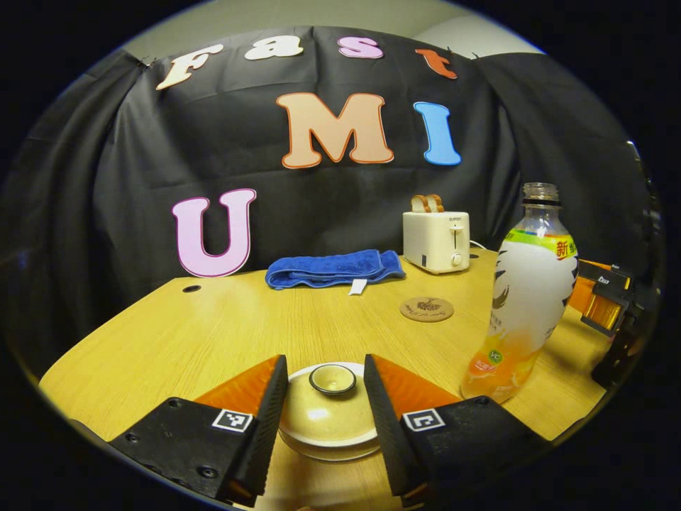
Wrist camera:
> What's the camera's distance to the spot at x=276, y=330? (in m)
0.307 meters
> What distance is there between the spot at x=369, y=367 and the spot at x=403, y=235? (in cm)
60.9 centimeters
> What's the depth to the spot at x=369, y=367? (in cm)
13.6 centimeters
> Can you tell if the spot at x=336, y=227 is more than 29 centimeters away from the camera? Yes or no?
yes
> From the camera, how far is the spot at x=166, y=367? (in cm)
18.1 centimeters
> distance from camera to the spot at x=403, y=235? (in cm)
69.6 centimeters
